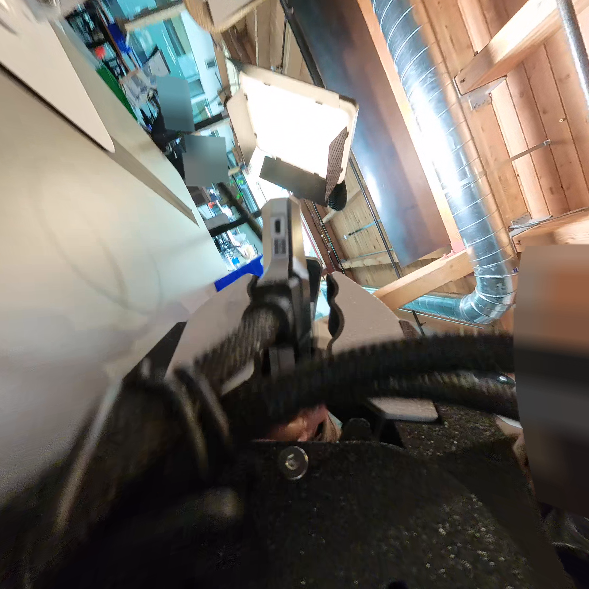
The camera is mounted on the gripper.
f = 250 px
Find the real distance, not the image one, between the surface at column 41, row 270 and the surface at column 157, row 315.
8.6 cm
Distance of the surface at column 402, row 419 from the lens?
6.2 cm
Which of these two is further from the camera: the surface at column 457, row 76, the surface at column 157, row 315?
the surface at column 457, row 76
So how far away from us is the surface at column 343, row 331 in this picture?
8.9 cm
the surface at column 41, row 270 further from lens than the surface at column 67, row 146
nope
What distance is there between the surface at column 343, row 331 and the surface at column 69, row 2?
37.3 cm
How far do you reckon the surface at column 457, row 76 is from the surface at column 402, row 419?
257.5 cm
